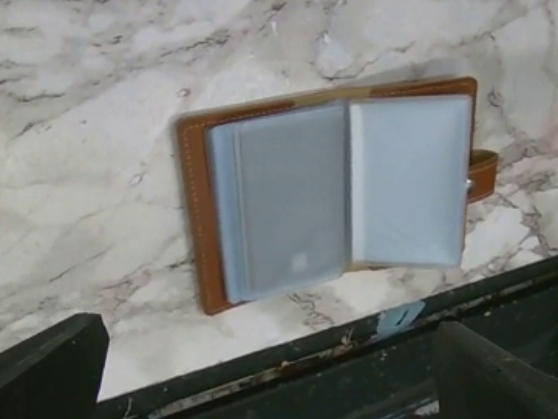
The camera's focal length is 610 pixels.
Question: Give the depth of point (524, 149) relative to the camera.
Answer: It's about 38.1 centimetres away.

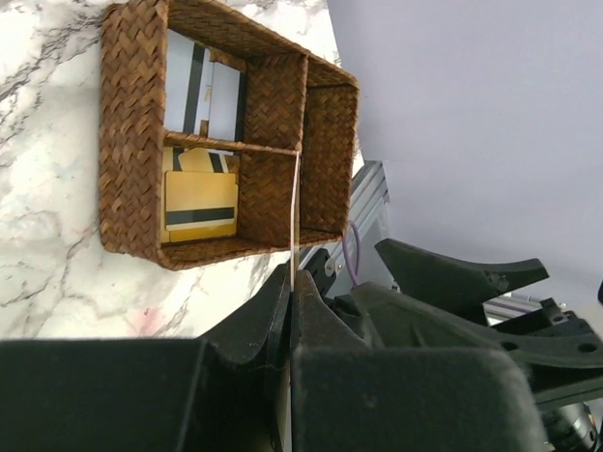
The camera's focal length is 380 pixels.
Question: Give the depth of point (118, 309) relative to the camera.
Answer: It's about 32.6 centimetres away.

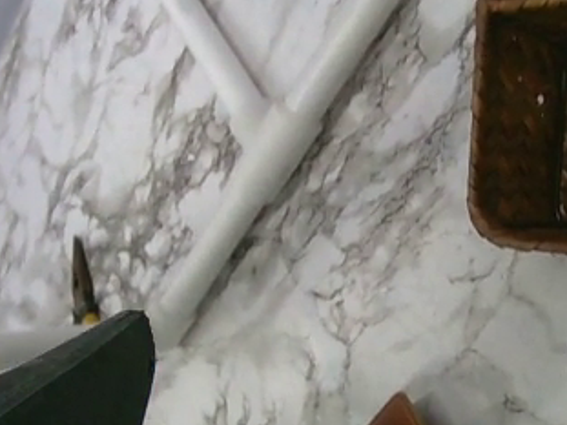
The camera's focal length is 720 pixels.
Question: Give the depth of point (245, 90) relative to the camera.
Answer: It's about 48.2 centimetres away.

